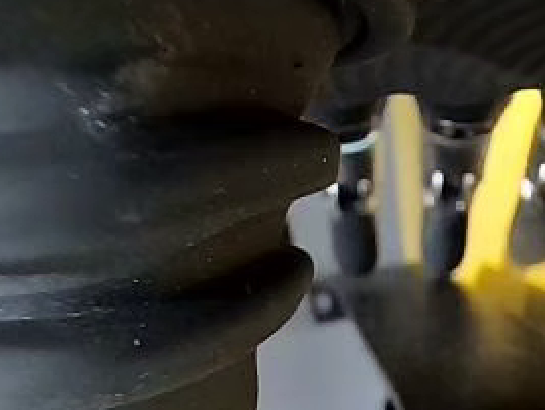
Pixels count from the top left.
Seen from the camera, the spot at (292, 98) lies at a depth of 6.8cm.
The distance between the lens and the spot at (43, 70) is 5.0cm.
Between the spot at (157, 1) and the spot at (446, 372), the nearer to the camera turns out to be the spot at (157, 1).
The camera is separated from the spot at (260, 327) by 6.5cm.
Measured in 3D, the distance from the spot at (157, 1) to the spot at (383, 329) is 12.4cm.
